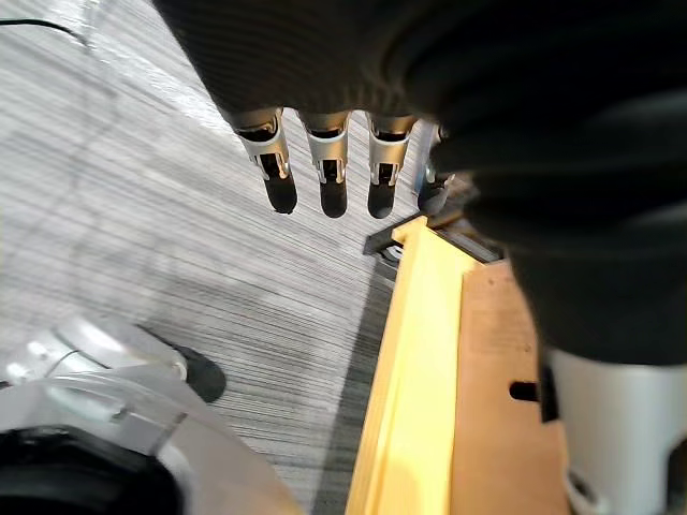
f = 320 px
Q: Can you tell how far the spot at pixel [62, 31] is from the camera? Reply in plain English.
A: The spot at pixel [62, 31] sits about 529 mm away.
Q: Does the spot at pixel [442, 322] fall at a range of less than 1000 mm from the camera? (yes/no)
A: Yes
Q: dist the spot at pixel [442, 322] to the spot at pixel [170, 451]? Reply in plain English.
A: 537 mm
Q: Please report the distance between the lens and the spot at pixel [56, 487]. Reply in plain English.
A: Somewhere near 82 mm.
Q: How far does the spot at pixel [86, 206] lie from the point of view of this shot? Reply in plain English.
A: Estimated at 500 mm.
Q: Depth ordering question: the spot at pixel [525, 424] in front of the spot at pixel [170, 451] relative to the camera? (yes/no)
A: No
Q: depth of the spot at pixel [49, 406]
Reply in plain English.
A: About 94 mm from the camera.
